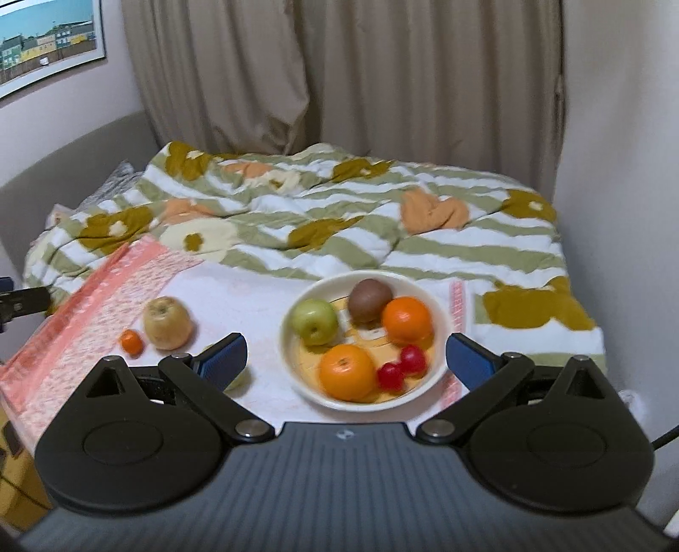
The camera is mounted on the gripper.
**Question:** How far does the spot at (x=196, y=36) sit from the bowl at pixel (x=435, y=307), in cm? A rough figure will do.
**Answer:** ~161 cm

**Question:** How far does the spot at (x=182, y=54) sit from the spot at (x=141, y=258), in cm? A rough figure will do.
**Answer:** ~131 cm

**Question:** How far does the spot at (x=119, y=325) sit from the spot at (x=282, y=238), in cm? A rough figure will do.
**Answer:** ~53 cm

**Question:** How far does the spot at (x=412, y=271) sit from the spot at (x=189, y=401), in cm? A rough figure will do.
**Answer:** ~72 cm

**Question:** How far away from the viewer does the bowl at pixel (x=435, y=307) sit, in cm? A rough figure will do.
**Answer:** ~36 cm

